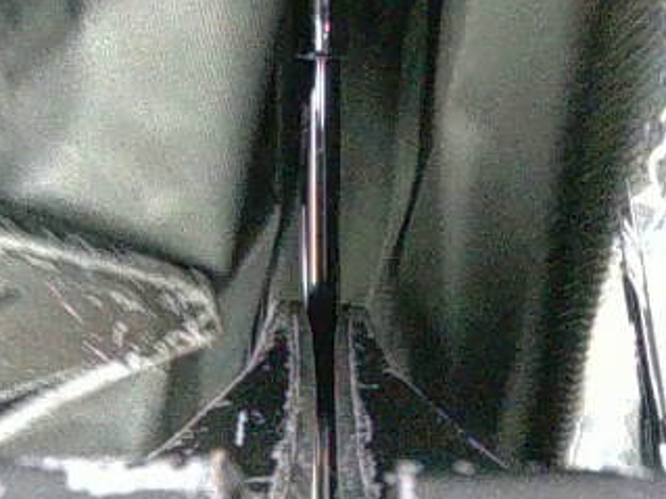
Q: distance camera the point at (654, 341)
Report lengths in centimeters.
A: 30.1 cm.
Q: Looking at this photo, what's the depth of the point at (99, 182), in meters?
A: 0.121 m.
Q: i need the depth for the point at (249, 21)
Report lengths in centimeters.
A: 11.1 cm.
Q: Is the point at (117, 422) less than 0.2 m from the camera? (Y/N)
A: Y.
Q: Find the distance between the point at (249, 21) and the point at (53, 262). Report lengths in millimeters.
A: 45 mm.
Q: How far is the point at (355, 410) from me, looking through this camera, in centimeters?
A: 9.7 cm.
